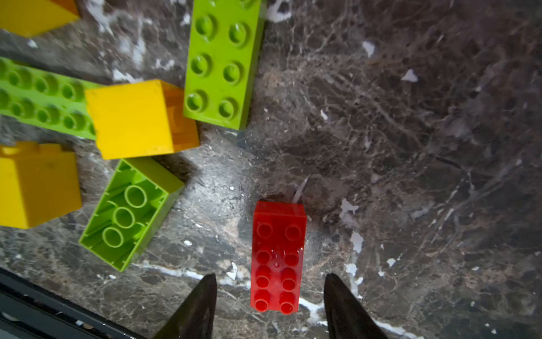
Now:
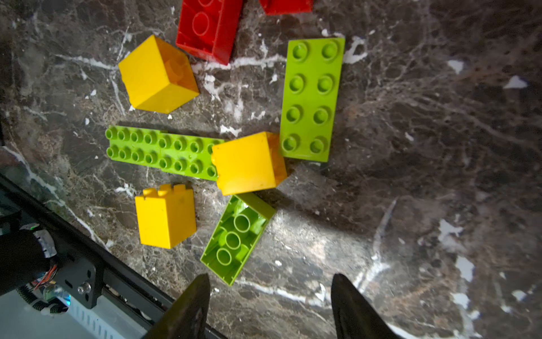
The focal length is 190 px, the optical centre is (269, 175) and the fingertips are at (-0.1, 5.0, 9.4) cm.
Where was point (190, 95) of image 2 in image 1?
[65, 16]
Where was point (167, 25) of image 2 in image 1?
out of view
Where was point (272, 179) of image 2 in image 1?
[169, 143]
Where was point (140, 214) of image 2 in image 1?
out of view
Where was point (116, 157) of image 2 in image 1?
out of view
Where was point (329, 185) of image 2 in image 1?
[245, 158]
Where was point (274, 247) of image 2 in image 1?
[184, 226]
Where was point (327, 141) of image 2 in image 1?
[238, 104]
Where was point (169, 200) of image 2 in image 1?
[23, 163]
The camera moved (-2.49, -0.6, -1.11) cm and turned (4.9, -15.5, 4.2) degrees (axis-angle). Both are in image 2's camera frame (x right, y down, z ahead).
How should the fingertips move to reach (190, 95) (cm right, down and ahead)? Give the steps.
Match in image 1: (65, 16)
Lens distortion: small
Without the rotation = (65, 16) rotated by (-4.9, 15.5, -4.2) degrees = (152, 79)
Disparity in x = 152 − 190 = -38 px
Pixels from centre = 152 − 269 = -117 px
Depth = (focal length × move right − pixels from centre × move ahead) / disparity = (190 × (-2.49) − (-117) × (-1.11)) / (-38) = (-473.1 − 129.87) / (-38) = -602.97 / (-38) = 15.9 cm
Right of the camera ≈ -6.6 cm
Down from the camera ≈ -6.3 cm
From the fingertips = (right, down, depth) − fingertips = (-6.6, -6.3, 15.9) − (-0.1, 5.0, 9.4) = (-6.5, -11.3, 6.5) cm
Is that point where the fingertips would close? no
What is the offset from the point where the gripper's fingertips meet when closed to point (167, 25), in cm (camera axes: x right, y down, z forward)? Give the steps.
Match in image 1: out of view, so can't triangulate
Depth ≈ 15.7 cm
Right of the camera ≈ -8.4 cm
Down from the camera ≈ -11.7 cm
From the fingertips = (right, down, depth) − fingertips = (-8.4, -11.7, 15.7) − (-0.1, 5.0, 9.4) = (-8.3, -16.7, 6.3) cm
Is that point where the fingertips would close? no
